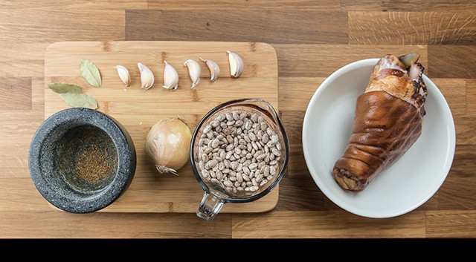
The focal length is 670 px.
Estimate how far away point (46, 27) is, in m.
1.036
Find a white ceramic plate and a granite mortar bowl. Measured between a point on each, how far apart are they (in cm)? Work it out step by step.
White ceramic plate: pixel (396, 177), depth ≈ 102.5 cm
Granite mortar bowl: pixel (82, 159), depth ≈ 96.9 cm
Gap across the image ≈ 47.3 cm
Depth gap = 102.5 - 96.9 = 5.6 cm
Distance = √(gap across the image² + depth gap²) = √(47.3² + 5.6²) = 47.6 cm
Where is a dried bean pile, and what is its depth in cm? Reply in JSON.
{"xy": [239, 152], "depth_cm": 93.4}
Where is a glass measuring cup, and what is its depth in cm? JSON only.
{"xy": [222, 191], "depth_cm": 93.6}
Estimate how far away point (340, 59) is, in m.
1.042
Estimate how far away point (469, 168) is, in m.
1.054
